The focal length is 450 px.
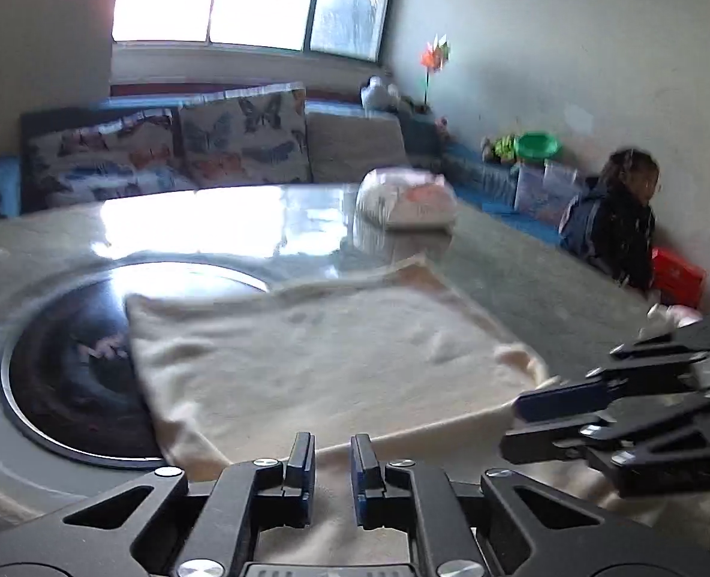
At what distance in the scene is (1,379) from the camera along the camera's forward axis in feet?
0.724

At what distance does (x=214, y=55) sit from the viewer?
232.1 cm

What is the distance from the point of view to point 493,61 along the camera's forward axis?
240.7 cm

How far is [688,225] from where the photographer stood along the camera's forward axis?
169.0 centimetres

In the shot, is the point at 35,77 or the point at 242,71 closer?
the point at 35,77

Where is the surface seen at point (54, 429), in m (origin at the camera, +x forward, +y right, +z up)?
(0.201, -0.170, -0.076)

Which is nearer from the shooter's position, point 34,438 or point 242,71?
point 34,438

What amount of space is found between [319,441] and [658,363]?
7.44 inches

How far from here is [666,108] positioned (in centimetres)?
166.0

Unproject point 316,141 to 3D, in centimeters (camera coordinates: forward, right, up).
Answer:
(208.0, -17.7, 71.5)

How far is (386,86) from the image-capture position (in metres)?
2.454

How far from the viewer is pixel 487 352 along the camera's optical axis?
0.336m

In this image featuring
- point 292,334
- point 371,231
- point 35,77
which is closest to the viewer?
point 292,334

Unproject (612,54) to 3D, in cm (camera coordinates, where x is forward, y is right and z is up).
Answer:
(181.2, 134.9, 126.0)

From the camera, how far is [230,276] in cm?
39.3

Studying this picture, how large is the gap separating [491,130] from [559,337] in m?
2.459

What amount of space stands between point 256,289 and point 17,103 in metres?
1.798

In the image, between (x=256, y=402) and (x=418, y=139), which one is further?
(x=418, y=139)

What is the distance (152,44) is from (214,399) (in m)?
2.599

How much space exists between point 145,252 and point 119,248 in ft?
0.102

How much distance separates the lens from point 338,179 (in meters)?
2.109

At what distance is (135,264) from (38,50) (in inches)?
68.58

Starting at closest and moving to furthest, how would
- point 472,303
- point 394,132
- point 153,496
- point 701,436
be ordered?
point 153,496
point 701,436
point 472,303
point 394,132
